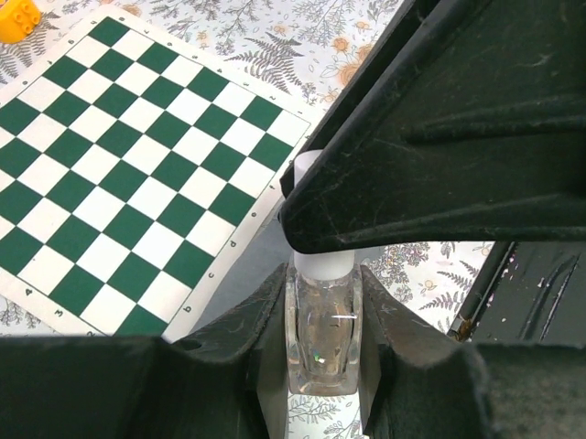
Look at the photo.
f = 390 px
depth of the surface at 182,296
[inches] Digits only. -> 15.0
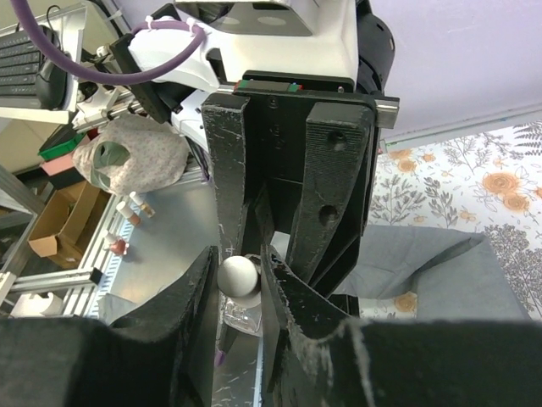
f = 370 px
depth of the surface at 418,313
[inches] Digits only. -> 18.4
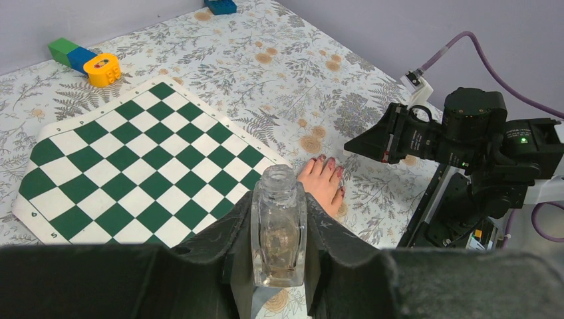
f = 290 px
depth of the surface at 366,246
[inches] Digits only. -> 3.2
